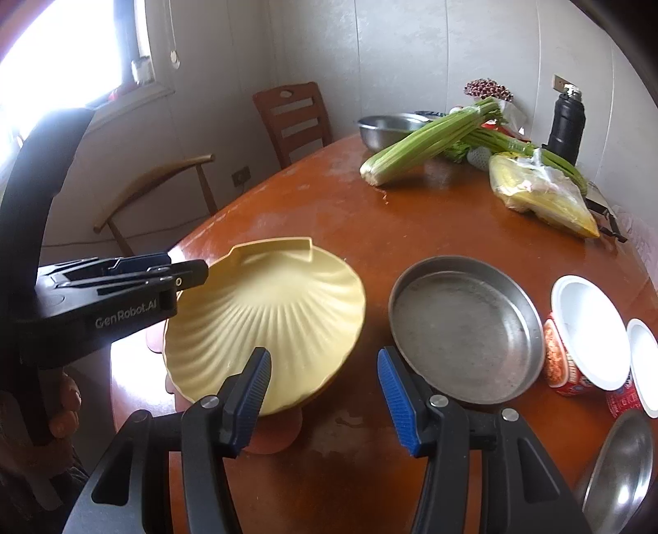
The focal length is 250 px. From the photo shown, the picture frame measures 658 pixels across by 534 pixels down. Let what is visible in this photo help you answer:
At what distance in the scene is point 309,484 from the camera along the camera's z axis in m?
0.121

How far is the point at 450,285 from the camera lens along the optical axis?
214 mm

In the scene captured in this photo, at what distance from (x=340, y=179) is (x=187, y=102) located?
857 millimetres

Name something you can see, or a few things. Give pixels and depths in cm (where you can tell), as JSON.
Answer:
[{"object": "steel dish", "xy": [616, 473]}, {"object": "round steel pan", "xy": [465, 327], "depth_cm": 18.5}]

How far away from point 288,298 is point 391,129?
37.7 cm

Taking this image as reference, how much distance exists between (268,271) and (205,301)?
0.197ft

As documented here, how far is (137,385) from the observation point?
0.167m

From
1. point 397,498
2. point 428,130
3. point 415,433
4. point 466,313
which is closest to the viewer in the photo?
point 415,433

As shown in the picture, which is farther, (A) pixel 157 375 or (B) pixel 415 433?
(A) pixel 157 375

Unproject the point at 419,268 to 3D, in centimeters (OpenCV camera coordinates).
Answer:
(8.1, -1.7, 20.9)

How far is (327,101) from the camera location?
1016mm

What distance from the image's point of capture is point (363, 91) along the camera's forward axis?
0.903 m

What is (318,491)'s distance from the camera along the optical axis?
0.384 feet

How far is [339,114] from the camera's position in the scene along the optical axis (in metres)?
1.049

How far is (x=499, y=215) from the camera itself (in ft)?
0.967

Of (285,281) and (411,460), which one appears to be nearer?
(411,460)

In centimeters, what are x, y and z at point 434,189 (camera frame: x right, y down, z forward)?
(16.8, -15.0, 34.3)

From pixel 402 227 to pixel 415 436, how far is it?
253mm
